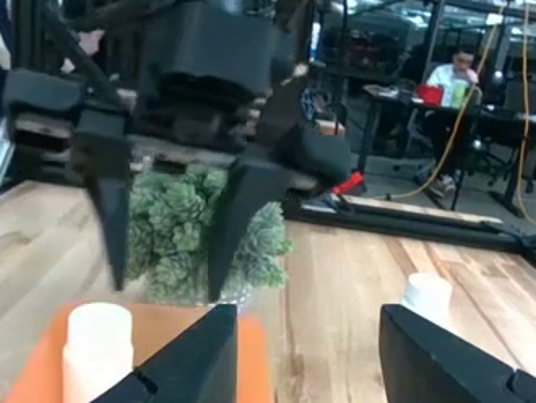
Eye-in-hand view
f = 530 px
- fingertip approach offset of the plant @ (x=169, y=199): 27.6 cm
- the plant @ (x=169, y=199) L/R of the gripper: Left
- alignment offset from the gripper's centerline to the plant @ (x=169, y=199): Left by 8.3 cm / down by 4.9 cm
